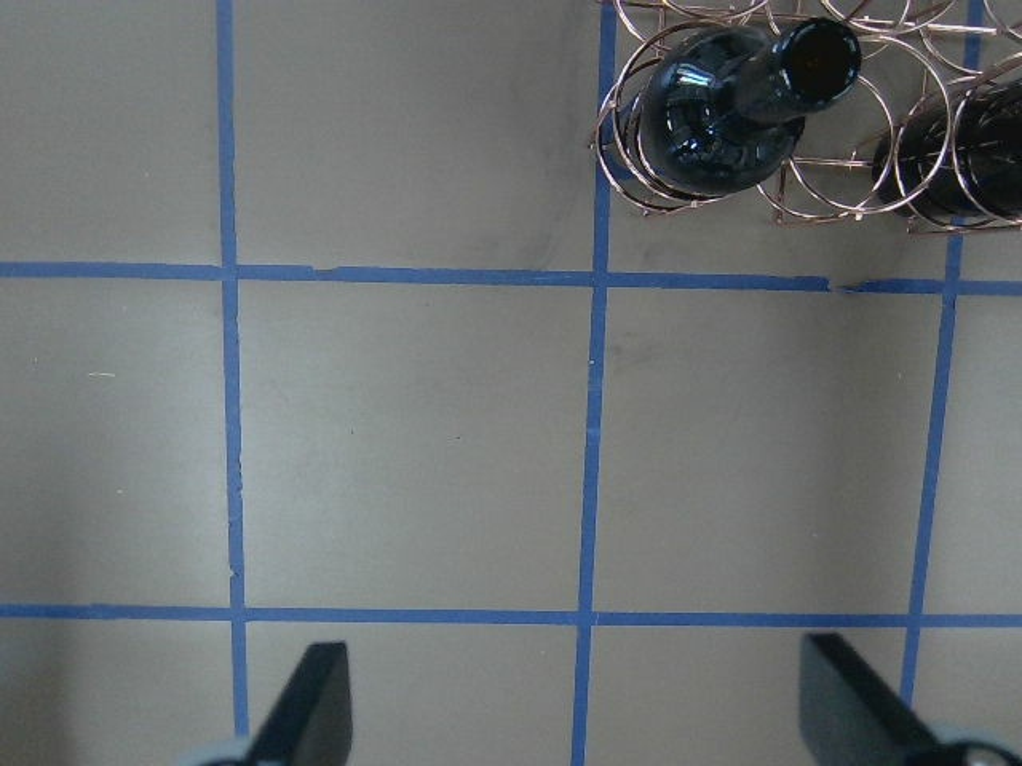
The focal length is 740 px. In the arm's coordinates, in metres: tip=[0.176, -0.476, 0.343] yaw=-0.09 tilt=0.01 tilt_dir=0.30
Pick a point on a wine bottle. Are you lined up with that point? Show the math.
Wine bottle: pixel (722, 107)
Where the gripper would land: (528, 423)
Error right in the image ≈ 0.074 m
Error up in the image ≈ 0.153 m
Image right, in the arm's axes = (cos(yaw), sin(yaw)) = (cos(-0.09), sin(-0.09)) = (0.996, -0.090)
Image up, in the arm's axes = (-sin(yaw), cos(yaw)) = (0.090, 0.996)
Move = error right × image right + error up × image up = 0.074 × (0.996, -0.090) + 0.153 × (0.090, 0.996) = (0.087, 0.146) m
Target = tip + move = (0.176, -0.476) + (0.087, 0.146) = (0.263, -0.330) m
Length of the move = √(0.087² + 0.146²) = 0.170 m
Lined up (within 0.02 m)? 0.170 ≥ 0.02, so no
